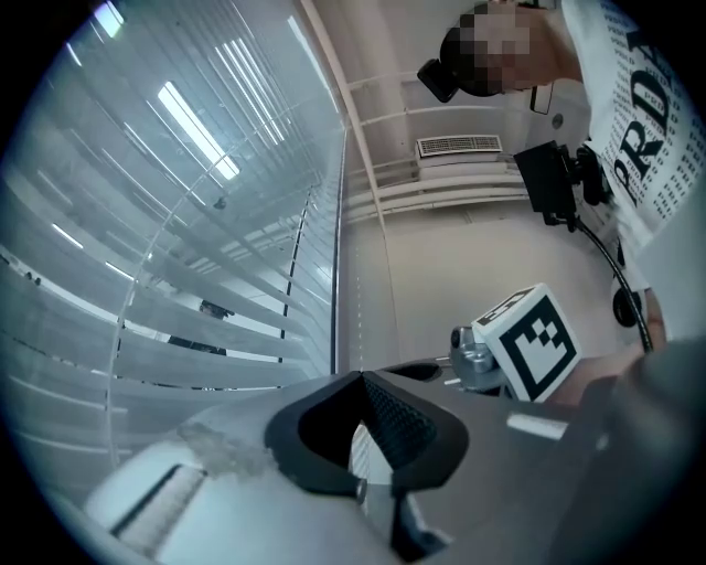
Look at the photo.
Between the surface at (420, 319) and the surface at (448, 219), the object deeper in the scene is the surface at (448, 219).
The distance from the camera to the surface at (499, 224) is 152 centimeters.
The 3D distance between the surface at (420, 319) and the surface at (448, 219) comes to 126 centimeters.
The surface at (501, 288) lies at a distance from the surface at (492, 247) of about 47 centimeters.
From the viewpoint of this photo, the surface at (436, 345) is 124 centimeters away.
The camera is separated from the surface at (492, 247) by 144 centimeters.
